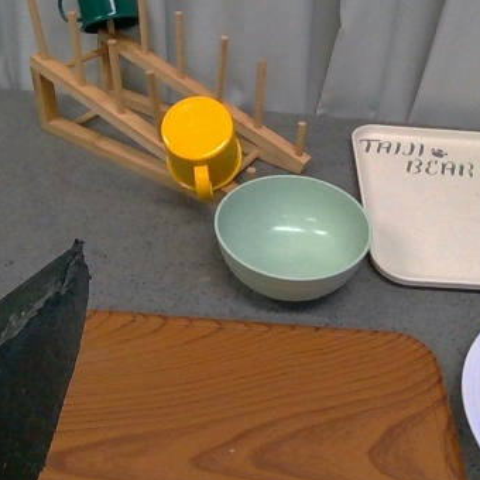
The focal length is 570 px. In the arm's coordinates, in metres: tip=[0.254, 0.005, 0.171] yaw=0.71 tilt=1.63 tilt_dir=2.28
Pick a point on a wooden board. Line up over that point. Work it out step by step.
Wooden board: at (240, 404)
Spot straight below the gripper: below the image
Gap right in the image: about -0.020 m
Gap up in the image: about 0.194 m
Image right, in the arm's axes = (cos(yaw), sin(yaw)) = (cos(0.71), sin(0.71)) = (0.758, 0.652)
Image up, in the arm's axes = (-sin(yaw), cos(yaw)) = (-0.652, 0.758)
Move = gap right * image right + gap up * image up = -0.020 * (0.758, 0.652) + 0.194 * (-0.652, 0.758) = (-0.142, 0.134) m
New position = tip + move = (0.254, 0.005) + (-0.142, 0.134) = (0.112, 0.139) m
Length of the move = sqrt((-0.142)^2 + 0.134^2) = 0.195 m
Lined up already (within 0.02 m)? 0.195 >= 0.02, so no
